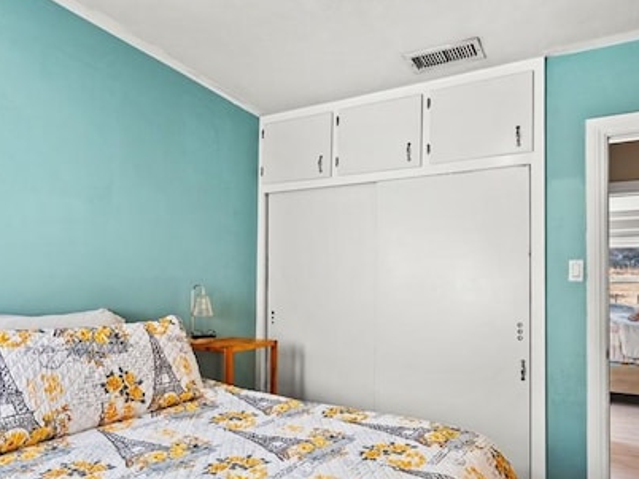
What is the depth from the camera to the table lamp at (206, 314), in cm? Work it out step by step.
Edges: (201, 286), (206, 337)
Actual size parallel to the image plane ≈ 32.4 cm
Size in the image = √((206 − 201)² + (337 − 286)²) = 51 px
Focal length ≈ 470 px
Depth = focal length × actual size / size in the image = 470 × 32.4 / 51 = 298.6 cm
